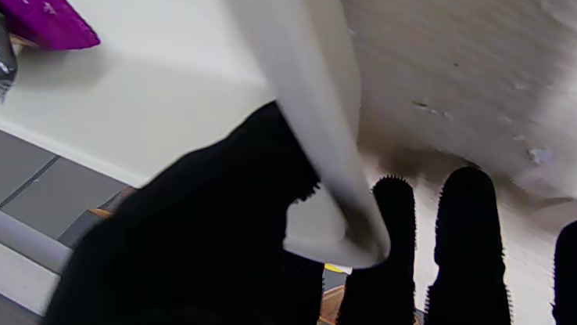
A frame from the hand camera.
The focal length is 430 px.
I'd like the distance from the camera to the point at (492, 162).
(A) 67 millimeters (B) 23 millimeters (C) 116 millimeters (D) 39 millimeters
C

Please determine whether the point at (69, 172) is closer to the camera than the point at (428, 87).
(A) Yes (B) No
B

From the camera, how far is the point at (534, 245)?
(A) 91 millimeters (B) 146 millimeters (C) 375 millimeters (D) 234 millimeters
B

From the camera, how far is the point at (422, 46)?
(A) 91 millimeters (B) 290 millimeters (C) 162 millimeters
A

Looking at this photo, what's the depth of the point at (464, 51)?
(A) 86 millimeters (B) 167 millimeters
A

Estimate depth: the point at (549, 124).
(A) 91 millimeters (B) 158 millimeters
A

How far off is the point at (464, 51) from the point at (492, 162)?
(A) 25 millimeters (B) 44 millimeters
B

